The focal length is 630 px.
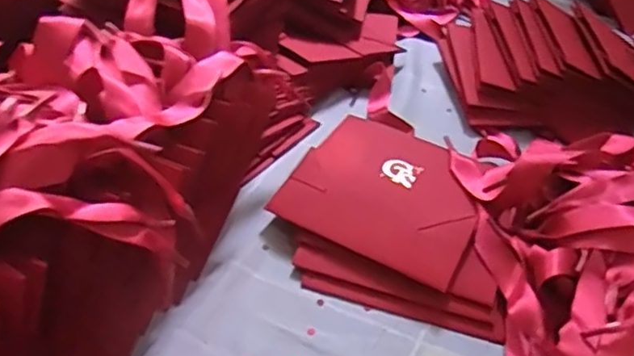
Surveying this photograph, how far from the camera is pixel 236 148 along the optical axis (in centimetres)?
41.4

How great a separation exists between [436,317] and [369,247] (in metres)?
0.07

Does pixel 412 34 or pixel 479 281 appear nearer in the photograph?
pixel 479 281

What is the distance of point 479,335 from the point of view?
0.41 meters

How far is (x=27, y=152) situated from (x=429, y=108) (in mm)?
423

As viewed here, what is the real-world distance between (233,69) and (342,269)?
0.15 meters

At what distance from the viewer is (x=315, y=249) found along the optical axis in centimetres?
44.1

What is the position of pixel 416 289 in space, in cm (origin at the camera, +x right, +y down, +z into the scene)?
(6.7, 7.5, 42.3)

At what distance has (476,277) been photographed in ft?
1.40

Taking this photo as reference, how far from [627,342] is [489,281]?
9.2 cm

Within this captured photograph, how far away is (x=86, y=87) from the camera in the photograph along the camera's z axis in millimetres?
362

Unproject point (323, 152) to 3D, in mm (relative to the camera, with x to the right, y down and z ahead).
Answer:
(5, -21, 500)

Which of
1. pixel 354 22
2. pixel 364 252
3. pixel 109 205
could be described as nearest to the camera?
pixel 109 205

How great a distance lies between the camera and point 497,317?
41.4 centimetres

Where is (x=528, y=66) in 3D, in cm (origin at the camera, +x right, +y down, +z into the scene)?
(20.0, -10.5, 59.6)

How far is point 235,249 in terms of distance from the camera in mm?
445

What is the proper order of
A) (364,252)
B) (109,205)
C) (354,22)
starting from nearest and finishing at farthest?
(109,205)
(364,252)
(354,22)

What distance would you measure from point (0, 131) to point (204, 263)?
0.568ft

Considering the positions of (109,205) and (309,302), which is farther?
(309,302)

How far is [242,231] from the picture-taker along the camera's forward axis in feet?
1.51

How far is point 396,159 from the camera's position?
506 mm

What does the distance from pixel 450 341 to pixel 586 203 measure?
130 millimetres
